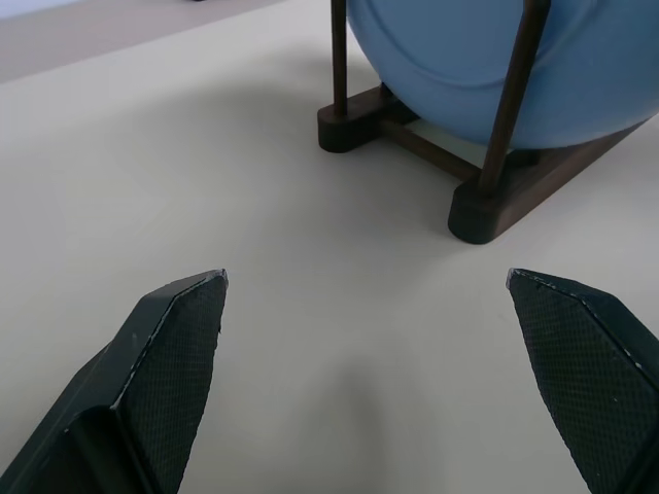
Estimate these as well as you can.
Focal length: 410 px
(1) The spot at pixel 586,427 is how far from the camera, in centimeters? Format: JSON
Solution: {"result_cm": 7.2}
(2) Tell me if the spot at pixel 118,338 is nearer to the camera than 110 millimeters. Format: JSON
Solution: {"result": true}
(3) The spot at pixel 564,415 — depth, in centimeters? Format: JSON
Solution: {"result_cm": 7.9}
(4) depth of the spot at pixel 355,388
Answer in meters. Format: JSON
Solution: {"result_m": 0.134}
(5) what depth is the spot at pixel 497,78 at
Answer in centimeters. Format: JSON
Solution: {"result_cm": 15.7}
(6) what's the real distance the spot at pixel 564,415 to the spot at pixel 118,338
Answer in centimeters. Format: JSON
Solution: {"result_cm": 8.4}
